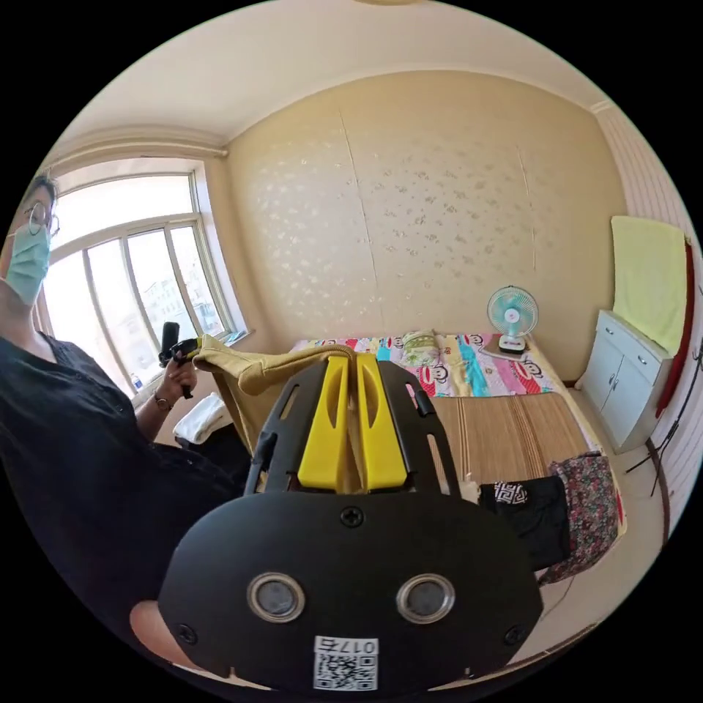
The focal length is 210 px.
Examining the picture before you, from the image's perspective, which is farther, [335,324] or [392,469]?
[335,324]

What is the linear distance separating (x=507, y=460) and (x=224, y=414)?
1.309 meters

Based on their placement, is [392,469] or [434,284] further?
[434,284]

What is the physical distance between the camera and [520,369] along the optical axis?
41.10 inches

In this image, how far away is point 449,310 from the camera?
5.064ft

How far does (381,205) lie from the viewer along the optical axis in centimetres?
132.2

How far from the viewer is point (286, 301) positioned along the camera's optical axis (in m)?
2.032

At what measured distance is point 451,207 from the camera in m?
1.159

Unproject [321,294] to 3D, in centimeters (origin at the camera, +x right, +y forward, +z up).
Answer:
(-30.3, 186.7, 60.7)

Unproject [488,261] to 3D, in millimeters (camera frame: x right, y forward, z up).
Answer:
(1020, 1251, 727)

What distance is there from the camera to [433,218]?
4.097 feet

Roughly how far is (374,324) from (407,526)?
6.016ft

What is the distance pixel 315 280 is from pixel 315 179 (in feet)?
3.044

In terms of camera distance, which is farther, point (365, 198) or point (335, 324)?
point (335, 324)

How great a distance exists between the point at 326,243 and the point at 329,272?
26.2cm

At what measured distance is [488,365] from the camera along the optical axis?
1.175m

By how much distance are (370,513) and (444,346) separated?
1611 millimetres

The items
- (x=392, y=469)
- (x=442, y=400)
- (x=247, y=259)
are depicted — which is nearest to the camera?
(x=392, y=469)

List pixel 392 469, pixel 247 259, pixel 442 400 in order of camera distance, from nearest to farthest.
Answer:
pixel 392 469 → pixel 442 400 → pixel 247 259

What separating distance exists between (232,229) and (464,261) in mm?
2251

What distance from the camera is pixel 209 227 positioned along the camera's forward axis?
60.67 inches

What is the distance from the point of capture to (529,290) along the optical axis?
1.211m

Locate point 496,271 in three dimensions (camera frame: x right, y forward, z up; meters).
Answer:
(1.092, 1.259, 0.663)
